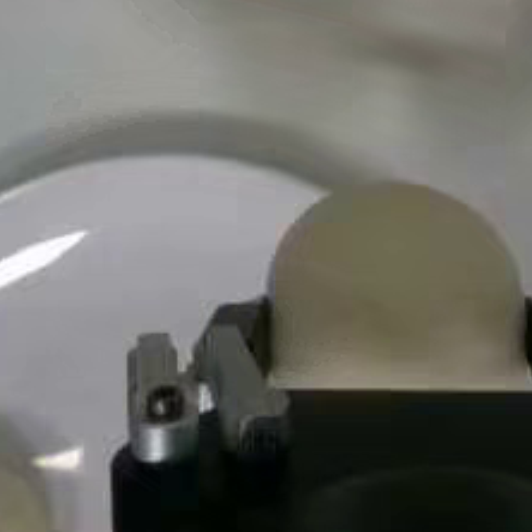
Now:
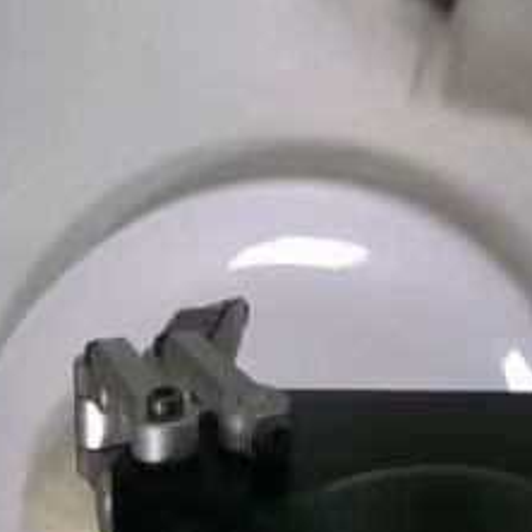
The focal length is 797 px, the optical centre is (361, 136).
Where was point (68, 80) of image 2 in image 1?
out of view
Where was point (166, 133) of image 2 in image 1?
out of view
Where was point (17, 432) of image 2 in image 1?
out of view
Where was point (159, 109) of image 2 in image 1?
out of view
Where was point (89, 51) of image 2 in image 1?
out of view
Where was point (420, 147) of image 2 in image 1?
[282, 111]
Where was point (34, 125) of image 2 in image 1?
out of view
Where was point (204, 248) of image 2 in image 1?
[32, 253]
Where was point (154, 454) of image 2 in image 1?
on the gripper
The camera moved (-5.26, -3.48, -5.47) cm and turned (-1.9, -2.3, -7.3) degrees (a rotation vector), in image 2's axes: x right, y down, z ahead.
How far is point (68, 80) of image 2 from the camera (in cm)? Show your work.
Same point in image 1: out of view, so can't triangulate
Depth by eye ≈ 42.0 cm
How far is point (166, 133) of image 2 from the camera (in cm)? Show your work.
Same point in image 1: out of view, so can't triangulate
Depth by eye ≈ 42.3 cm
